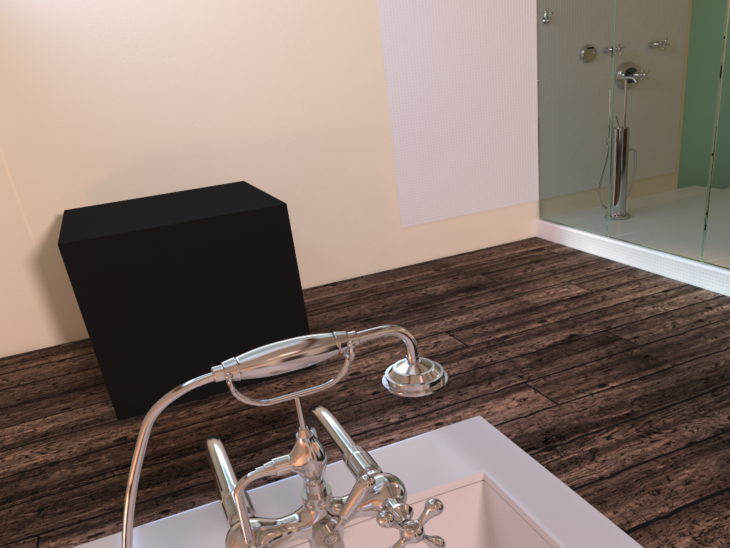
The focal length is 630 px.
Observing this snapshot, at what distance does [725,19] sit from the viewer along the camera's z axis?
9.36 feet

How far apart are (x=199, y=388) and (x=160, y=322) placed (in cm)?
35

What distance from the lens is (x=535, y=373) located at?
2.63 m

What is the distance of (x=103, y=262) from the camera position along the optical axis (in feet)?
7.79

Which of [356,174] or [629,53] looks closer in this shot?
[629,53]

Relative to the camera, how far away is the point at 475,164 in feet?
13.6

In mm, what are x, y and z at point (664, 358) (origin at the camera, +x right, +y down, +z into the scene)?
(1244, 246, 2628)

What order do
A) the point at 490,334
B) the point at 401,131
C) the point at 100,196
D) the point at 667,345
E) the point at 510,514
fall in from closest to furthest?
the point at 510,514 → the point at 667,345 → the point at 490,334 → the point at 100,196 → the point at 401,131

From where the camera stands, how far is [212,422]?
2.53 metres

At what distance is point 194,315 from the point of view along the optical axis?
8.47ft

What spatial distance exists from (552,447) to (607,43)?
2463 mm

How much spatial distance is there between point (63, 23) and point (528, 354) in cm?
270

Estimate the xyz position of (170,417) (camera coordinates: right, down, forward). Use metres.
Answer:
(-0.80, 0.49, 2.61)

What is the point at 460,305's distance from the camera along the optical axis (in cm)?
342

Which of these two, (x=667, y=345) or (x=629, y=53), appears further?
(x=629, y=53)

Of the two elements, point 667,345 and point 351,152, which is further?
point 351,152

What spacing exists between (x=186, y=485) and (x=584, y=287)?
7.70 feet

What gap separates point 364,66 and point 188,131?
108 cm

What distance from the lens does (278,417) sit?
2.51m

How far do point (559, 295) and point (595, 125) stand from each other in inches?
43.7

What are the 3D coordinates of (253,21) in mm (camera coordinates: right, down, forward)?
(-595, -1480, 3372)

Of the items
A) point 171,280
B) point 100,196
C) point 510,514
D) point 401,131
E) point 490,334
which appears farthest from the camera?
point 401,131

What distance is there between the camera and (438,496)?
3.18 ft
